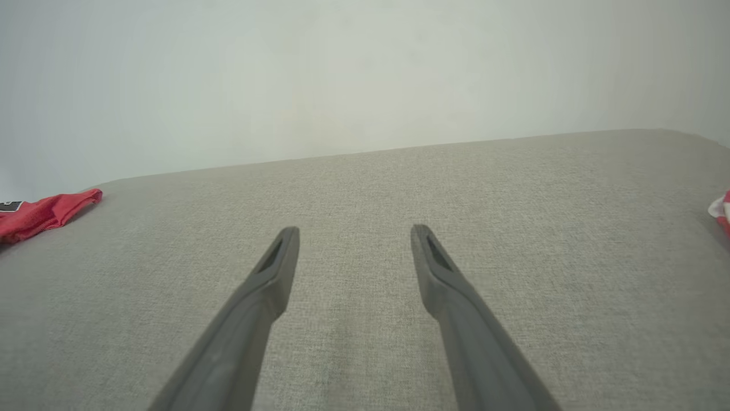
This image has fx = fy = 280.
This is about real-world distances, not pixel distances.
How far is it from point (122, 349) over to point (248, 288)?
18.8 cm
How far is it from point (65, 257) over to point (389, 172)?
37.6 cm
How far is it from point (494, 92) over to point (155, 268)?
55.4 cm
